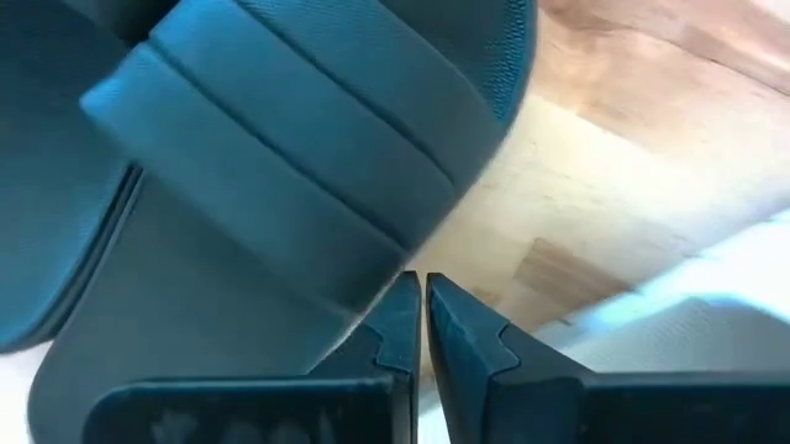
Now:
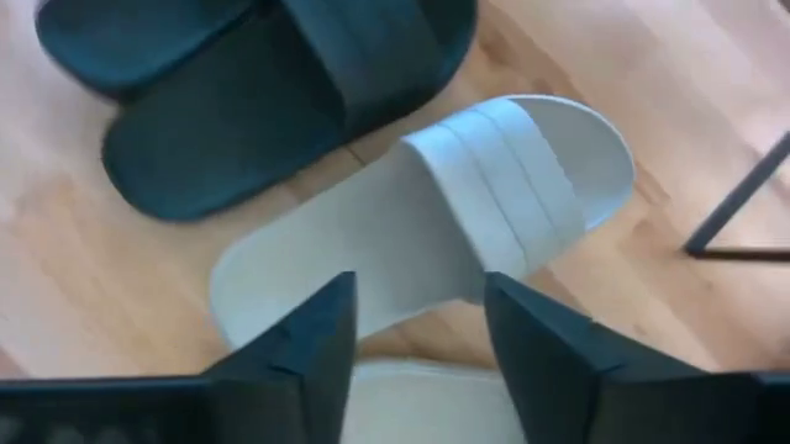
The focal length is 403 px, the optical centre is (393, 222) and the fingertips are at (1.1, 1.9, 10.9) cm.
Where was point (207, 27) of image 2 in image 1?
[85, 228]
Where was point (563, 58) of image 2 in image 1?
out of view
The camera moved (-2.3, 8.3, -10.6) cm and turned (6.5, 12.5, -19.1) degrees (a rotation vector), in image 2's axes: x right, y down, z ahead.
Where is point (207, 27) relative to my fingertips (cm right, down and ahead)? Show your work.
Match in image 1: (85, 228)
Lens distortion: small
Without the rotation = (85, 228) rotated by (-6.5, -12.5, 19.1) degrees = (-69, 139)
Shift in x = -69 - 207 = -276 px
Pixels from centre = -69 - 393 = -462 px
Depth = (focal length * move right - pixels from centre * move ahead) / shift = (403 * (-2.3) - (-462) * (-10.6)) / (-276) = (-926.9 - 4897.2) / (-276) = -5824.1 / (-276) = 21.1 cm
Right of the camera = (x - centre x) * depth / focal length = (207 - 393) * 21.1 / 403 = -9.7 cm
Down from the camera = (y - centre y) * depth / focal length = (27 - 222) * 21.1 / 403 = -10.2 cm
Offset = (right, down, depth) - fingertips = (-9.7, -10.2, 21.1) - (1.1, 1.9, 10.9) = (-10.8, -12.1, 10.2) cm
Between the fingers? no
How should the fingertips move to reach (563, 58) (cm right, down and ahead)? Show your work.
Match in image 1: out of view, so can't triangulate
Depth ~ 27.7 cm
Right of the camera ~ 11.9 cm
Down from the camera ~ -11.4 cm
Offset = (right, down, depth) - fingertips = (11.9, -11.4, 27.7) - (1.1, 1.9, 10.9) = (10.8, -13.3, 16.8) cm
Between the fingers? no
